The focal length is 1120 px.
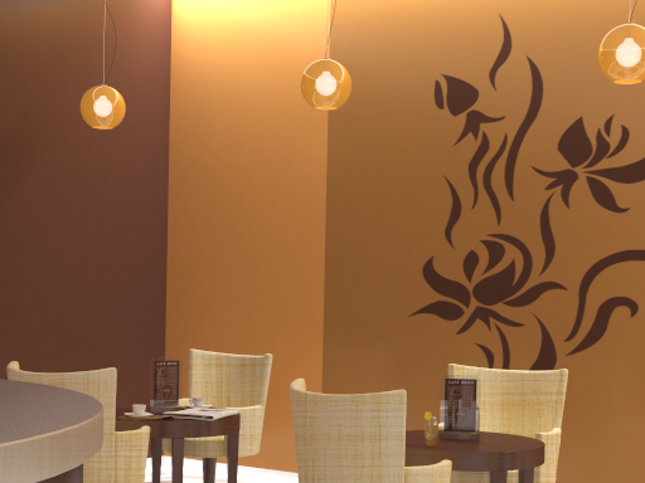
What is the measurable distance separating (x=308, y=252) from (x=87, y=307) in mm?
1664

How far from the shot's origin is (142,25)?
8.75 metres

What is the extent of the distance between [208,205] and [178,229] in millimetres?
355

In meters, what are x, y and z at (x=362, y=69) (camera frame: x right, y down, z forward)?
(0.28, -1.21, 7.99)

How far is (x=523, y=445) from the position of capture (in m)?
5.53

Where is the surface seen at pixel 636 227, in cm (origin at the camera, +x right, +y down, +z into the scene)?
(192, -9, 680)

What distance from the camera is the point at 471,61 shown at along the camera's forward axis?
750 centimetres

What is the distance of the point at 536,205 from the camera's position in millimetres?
7182

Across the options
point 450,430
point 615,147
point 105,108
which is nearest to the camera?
point 450,430

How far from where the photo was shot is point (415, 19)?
306 inches

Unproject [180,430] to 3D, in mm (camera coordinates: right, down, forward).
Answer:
(-801, 1072, 6277)

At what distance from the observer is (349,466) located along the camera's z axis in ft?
15.6

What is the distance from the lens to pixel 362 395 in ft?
15.5

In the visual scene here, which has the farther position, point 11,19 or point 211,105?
point 211,105

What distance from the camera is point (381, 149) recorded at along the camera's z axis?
786cm

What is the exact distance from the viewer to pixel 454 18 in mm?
7593

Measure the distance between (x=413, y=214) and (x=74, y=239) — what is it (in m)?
2.45

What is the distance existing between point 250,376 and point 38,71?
256cm

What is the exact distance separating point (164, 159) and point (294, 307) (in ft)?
5.58

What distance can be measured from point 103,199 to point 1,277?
1143mm

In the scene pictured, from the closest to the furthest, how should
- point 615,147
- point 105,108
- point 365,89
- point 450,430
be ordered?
1. point 450,430
2. point 615,147
3. point 105,108
4. point 365,89

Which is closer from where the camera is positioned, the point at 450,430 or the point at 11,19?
the point at 450,430

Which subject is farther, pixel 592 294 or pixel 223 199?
pixel 223 199
